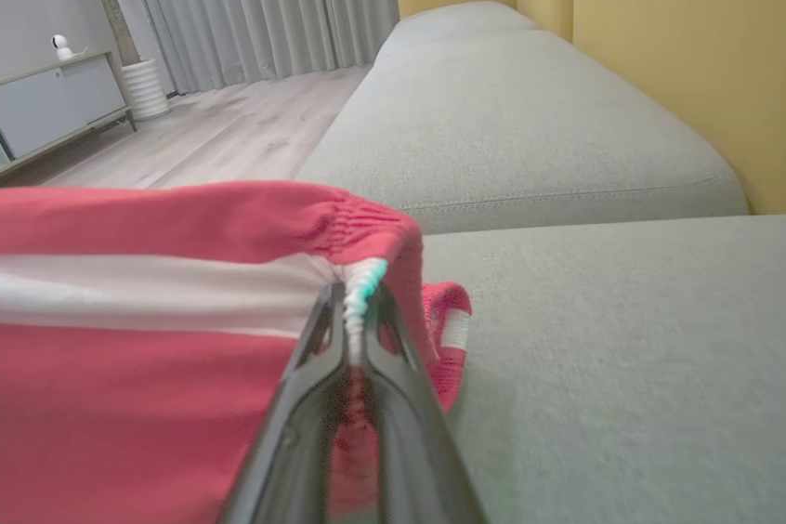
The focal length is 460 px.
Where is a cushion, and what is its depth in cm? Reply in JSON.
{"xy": [491, 136], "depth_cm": 58.7}
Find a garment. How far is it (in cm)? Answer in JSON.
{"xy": [25, 340], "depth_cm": 13.4}
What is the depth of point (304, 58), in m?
3.641
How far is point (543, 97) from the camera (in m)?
0.688
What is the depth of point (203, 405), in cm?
12.8
